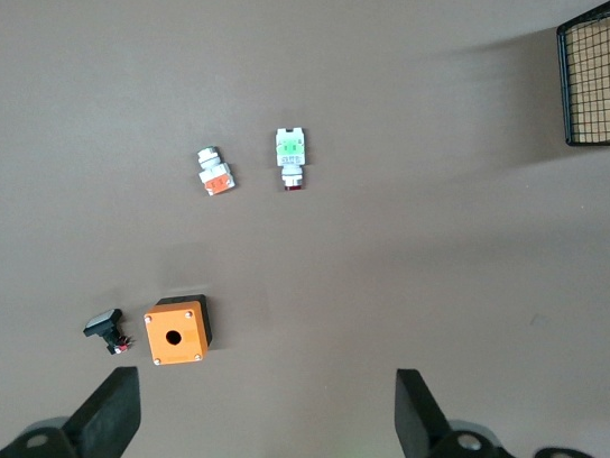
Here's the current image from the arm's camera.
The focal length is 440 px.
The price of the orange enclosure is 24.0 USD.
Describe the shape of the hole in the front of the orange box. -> The hole is round.
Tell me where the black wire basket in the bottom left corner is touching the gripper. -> The black wire basket is in the top right corner, not the bottom left, and it isn't touching the gripper.
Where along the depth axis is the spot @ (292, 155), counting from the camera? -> 57.5 cm
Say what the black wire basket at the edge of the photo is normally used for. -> It is normally used for holding or storing items.
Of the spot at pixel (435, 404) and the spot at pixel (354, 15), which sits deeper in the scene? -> the spot at pixel (354, 15)
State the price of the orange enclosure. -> 24.0 USD
